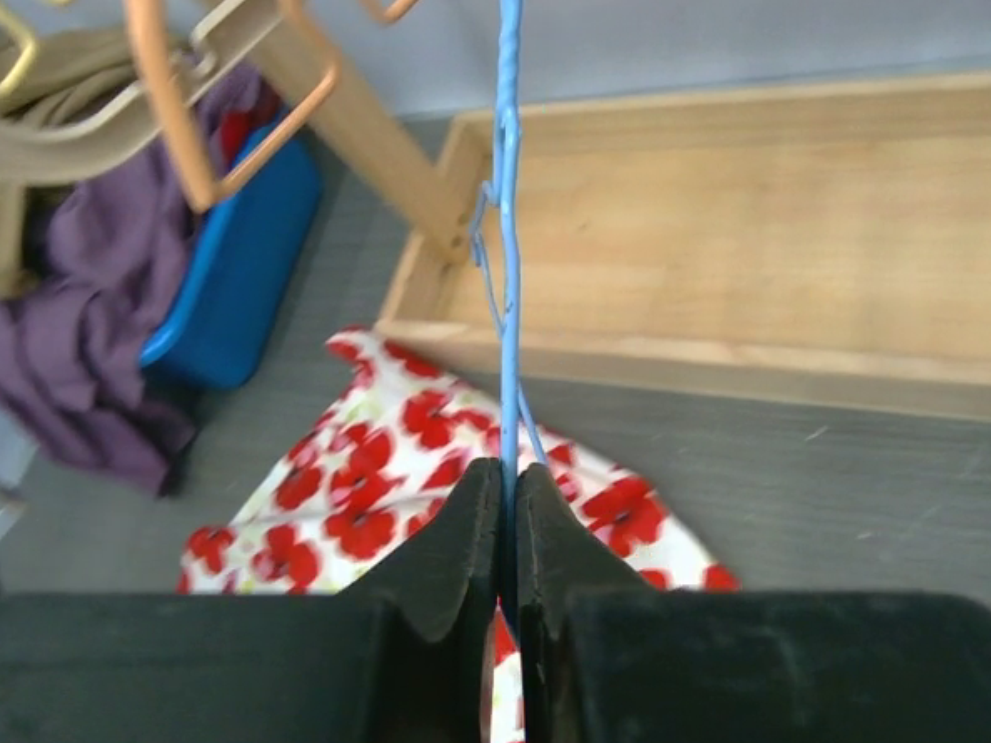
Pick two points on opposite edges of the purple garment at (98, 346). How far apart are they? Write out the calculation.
True size: about 20.9 cm
Opposite edges: (43, 255), (172, 468)
Apparent size = sqrt((172 - 43)^2 + (468 - 255)^2) = 249 px
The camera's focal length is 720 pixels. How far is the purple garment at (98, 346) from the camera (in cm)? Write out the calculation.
Depth = focal length * true size / apparent size = 720 * 20.9 / 249 = 60.4 cm
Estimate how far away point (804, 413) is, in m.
0.489
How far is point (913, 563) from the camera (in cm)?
42.9
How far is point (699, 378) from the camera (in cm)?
50.1
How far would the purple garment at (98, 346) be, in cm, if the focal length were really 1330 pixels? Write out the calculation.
Depth = focal length * true size / apparent size = 1330 * 20.9 / 249 = 111.6 cm
